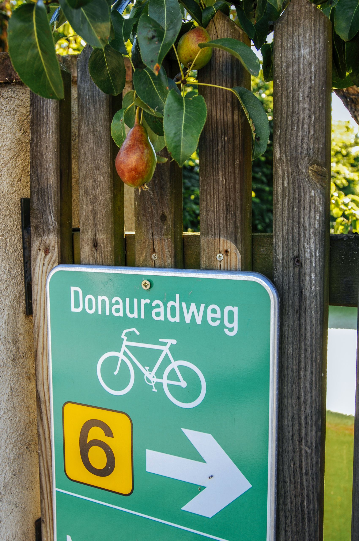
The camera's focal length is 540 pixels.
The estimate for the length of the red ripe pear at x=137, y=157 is 126 millimetres.
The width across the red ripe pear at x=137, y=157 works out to 64 millimetres.
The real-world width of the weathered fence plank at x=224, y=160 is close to 84 millimetres.
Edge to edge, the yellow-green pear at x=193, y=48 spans 56 millimetres.
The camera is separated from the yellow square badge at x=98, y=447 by 1010 millimetres.
